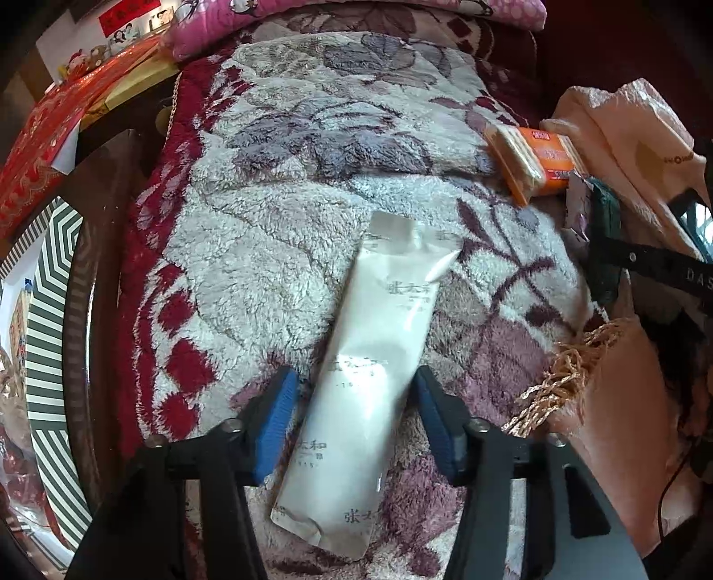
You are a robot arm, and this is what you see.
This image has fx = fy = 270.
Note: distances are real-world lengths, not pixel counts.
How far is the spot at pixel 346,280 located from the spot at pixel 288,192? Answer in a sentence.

Going straight from the spot at pixel 346,280 to the spot at pixel 288,192 covers 6.6 cm.

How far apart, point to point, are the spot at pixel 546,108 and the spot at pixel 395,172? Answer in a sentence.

Taking depth into account, the spot at pixel 546,108 and the spot at pixel 395,172 are 33.6 cm apart.

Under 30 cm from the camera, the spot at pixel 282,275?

yes

